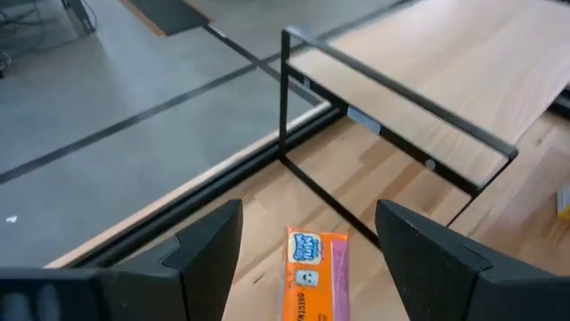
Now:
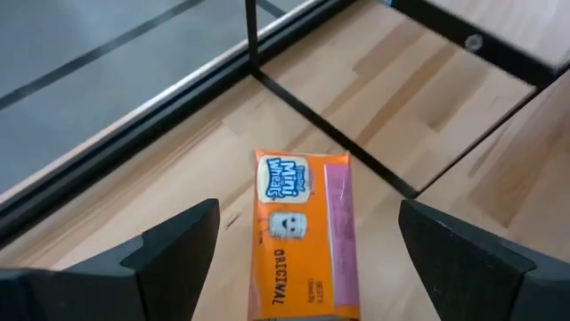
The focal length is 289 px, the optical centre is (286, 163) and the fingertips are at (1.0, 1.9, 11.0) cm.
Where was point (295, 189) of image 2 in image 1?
[311, 255]
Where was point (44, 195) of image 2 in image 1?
[119, 248]
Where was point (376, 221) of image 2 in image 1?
[373, 290]
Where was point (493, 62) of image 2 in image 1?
[444, 177]
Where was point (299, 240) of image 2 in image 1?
[313, 288]
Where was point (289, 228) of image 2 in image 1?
[307, 280]
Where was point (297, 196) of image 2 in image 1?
[313, 260]
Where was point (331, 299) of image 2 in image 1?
out of view
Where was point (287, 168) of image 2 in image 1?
[307, 240]
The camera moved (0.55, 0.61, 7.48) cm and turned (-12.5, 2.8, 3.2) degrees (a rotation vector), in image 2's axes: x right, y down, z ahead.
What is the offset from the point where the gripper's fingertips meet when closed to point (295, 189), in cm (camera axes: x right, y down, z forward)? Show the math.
Match in image 1: (311, 255)
Lens distortion: small
Corrected for the turn = (311, 255) rotated by (12.5, -2.8, -3.2) degrees = (299, 188)
Parallax in x = 299 - 295 = 4 px, too small to triangulate
Depth by eye ≈ 11.3 cm
Right of the camera = (x - centre x) · depth / focal length = (295 - 286) · 11.3 / 289 = 0.4 cm
Down from the camera = (y - centre y) · depth / focal length = (189 - 163) · 11.3 / 289 = 1.0 cm
From the fingertips = (right, down, depth) - fingertips = (0.4, 1.0, 11.3) - (1.0, 1.9, 11.0) = (-0.6, -0.9, 0.3) cm
Between the fingers? maybe
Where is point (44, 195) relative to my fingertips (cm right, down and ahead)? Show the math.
Match in image 1: (119, 248)
Lens distortion: small
Corrected for the turn = (119, 248) rotated by (12.5, -2.8, -3.2) degrees = (111, 193)
Parallax in x = 111 - 44 = 67 px
Pixels from centre = 111 - 286 = -175 px
Depth = (focal length · move right - pixels from centre · move ahead) / parallax = (289 · 0.55 - (-175) · 7.48) / 67 = (158.95 - (-1309)) / 67 = 1467.95 / 67 = 21.9 cm
Right of the camera ≈ -18.6 cm
Down from the camera ≈ 2.5 cm
From the fingertips = (right, down, depth) - fingertips = (-18.6, 2.5, 21.9) - (1.0, 1.9, 11.0) = (-19.6, 0.6, 10.9) cm
Between the fingers? no
